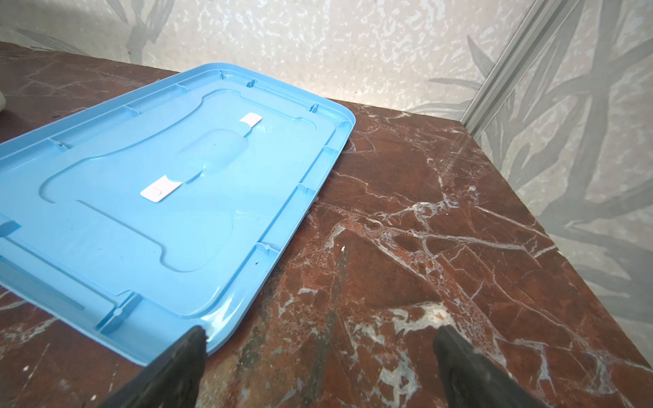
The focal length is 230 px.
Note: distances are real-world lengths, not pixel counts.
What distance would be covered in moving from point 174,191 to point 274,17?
0.981 ft

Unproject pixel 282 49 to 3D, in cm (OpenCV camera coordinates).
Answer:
(-5.8, -23.9, 37.6)

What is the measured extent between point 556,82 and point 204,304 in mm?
497

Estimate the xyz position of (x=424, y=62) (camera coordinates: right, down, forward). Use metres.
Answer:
(0.182, -0.228, 0.393)

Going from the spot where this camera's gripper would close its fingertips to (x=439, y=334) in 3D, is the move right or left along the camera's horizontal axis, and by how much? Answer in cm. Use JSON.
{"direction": "right", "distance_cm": 5.0}

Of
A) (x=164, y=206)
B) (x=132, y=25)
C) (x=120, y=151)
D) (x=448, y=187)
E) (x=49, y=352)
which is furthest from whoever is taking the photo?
(x=132, y=25)

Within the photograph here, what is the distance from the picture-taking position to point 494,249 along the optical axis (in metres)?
0.234

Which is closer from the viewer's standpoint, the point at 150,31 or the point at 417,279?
the point at 417,279

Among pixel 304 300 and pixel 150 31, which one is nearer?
pixel 304 300

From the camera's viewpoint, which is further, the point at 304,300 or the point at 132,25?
the point at 132,25

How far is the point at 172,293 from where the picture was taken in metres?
0.152

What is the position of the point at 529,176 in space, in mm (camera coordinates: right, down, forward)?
(321, -41, 349)

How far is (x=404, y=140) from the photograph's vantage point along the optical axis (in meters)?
0.342

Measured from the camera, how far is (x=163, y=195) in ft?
0.654

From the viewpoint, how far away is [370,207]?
241 mm

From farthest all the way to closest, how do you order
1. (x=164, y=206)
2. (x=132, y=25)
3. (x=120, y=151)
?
(x=132, y=25) > (x=120, y=151) > (x=164, y=206)

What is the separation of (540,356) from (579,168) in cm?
25.1

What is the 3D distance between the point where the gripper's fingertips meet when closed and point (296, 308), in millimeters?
74

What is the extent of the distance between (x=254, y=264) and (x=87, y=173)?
0.557 ft

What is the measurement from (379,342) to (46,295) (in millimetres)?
208

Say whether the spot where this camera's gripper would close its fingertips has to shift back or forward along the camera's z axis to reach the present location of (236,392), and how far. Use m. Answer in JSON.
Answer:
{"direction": "forward", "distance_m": 0.035}

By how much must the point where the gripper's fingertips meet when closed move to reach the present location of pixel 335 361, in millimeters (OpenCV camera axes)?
(12, 43, 54)

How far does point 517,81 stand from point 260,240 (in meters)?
0.472

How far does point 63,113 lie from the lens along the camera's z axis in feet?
0.835

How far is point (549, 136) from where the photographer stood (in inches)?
12.88

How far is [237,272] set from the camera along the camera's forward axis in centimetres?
16.8

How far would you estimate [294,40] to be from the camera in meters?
0.369
